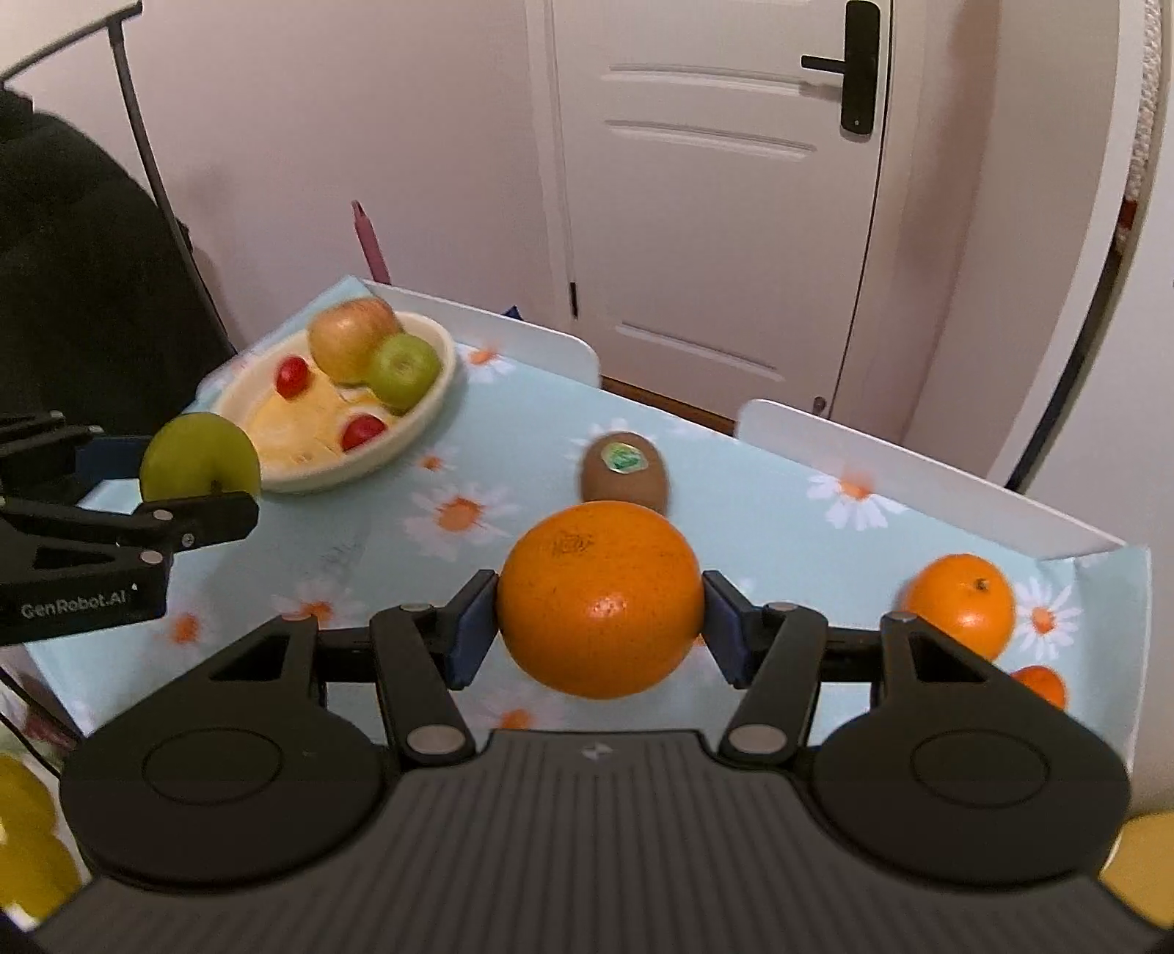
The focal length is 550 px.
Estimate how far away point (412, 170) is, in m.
0.976
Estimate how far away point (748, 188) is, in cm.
104.4
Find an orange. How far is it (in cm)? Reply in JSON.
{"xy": [600, 617], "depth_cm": 11.4}
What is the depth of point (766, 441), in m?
0.327
